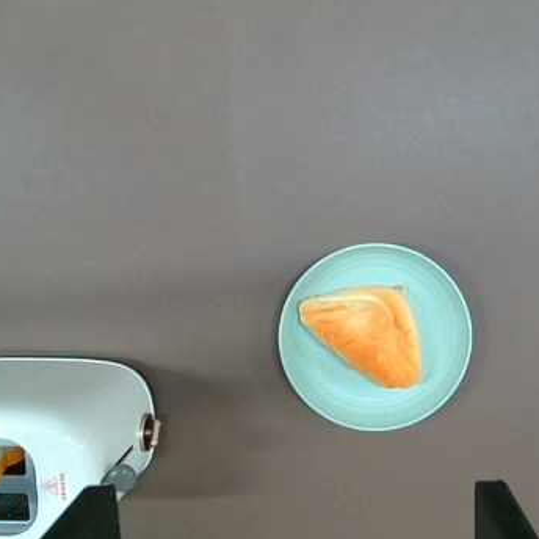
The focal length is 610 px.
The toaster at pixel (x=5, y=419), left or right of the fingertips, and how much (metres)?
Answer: left 0.274
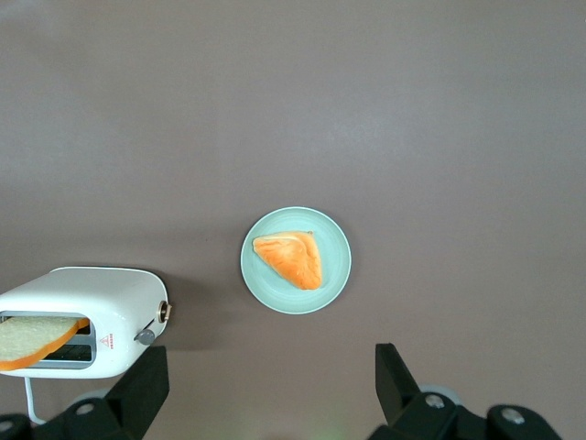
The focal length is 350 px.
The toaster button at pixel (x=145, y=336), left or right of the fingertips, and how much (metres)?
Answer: left 0.221
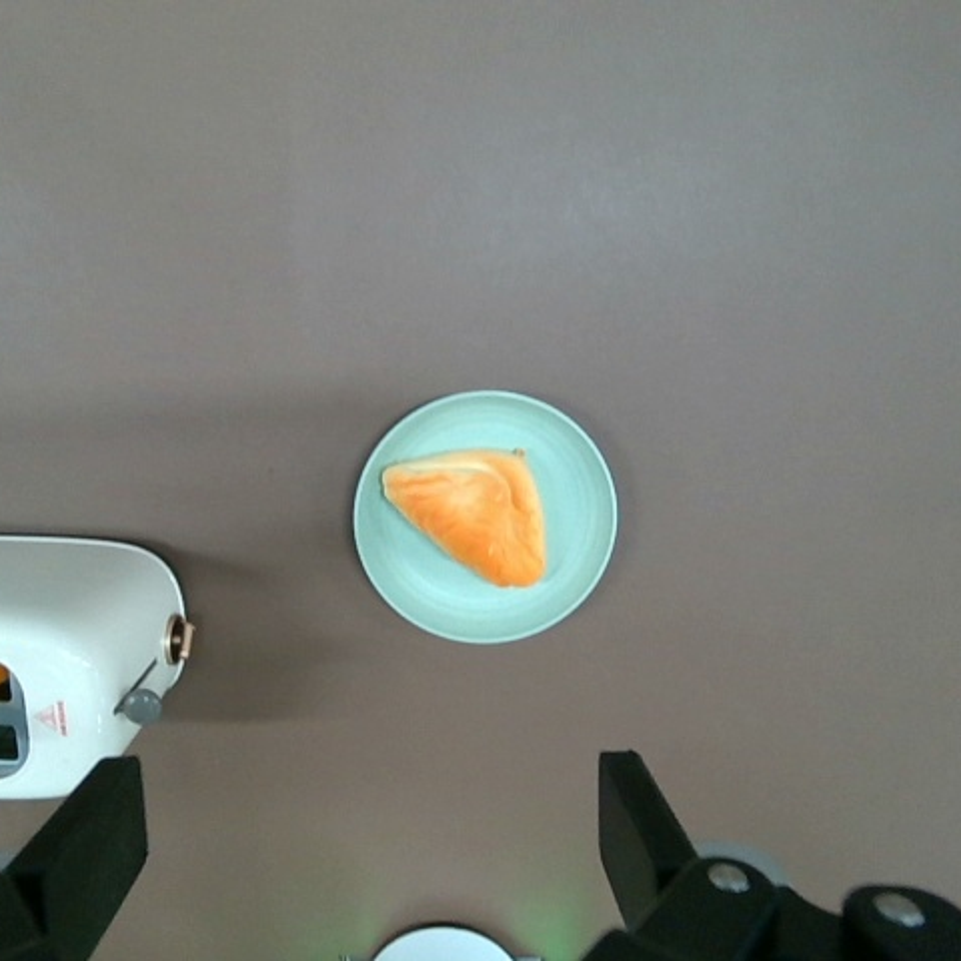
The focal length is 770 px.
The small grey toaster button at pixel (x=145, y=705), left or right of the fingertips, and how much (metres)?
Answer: left 0.173
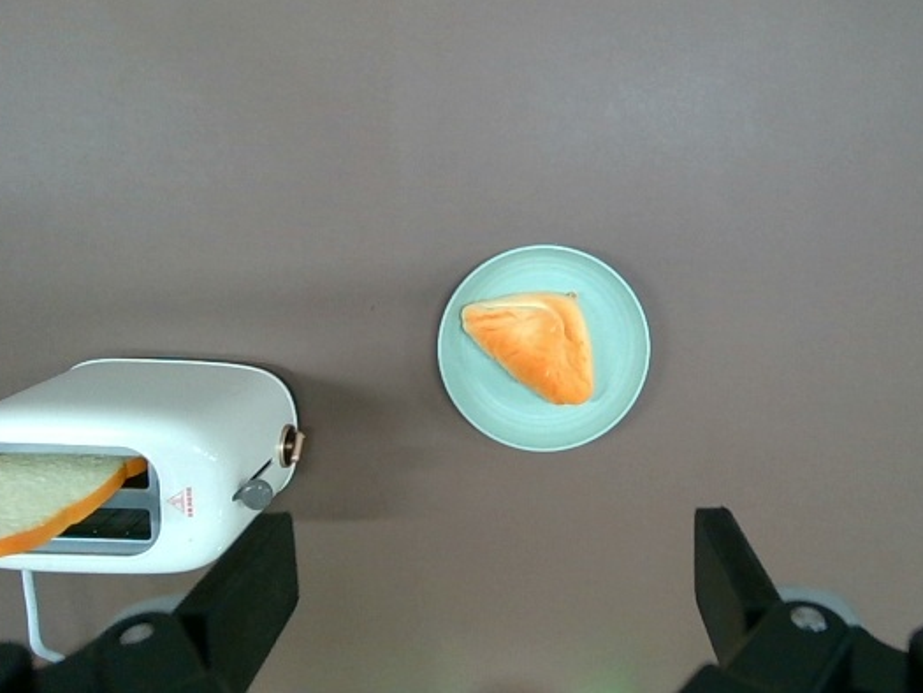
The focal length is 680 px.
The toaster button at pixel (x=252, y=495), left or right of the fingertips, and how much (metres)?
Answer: left 0.221
